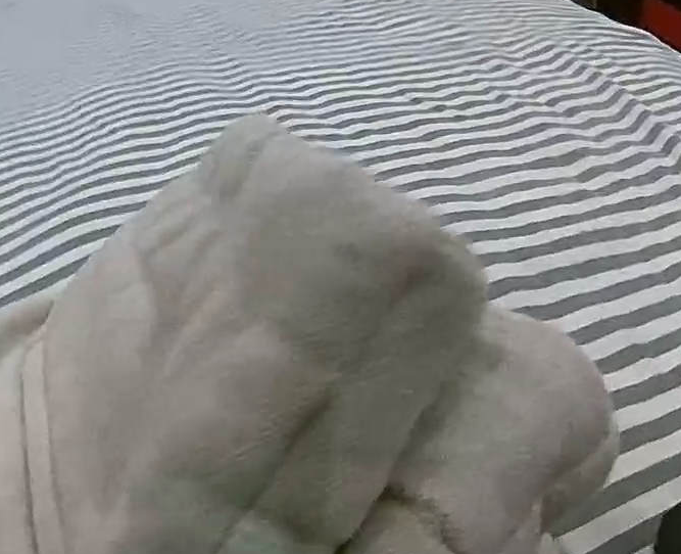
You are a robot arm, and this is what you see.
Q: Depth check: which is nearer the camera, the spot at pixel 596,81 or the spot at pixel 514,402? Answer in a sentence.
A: The spot at pixel 514,402 is closer to the camera.
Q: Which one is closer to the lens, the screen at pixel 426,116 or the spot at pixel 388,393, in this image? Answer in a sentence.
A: I don't see the screen anywhere in the frame.
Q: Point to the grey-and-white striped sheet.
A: 76,112
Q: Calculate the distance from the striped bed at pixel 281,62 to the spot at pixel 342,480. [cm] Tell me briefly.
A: Straight line: 50.9 cm.
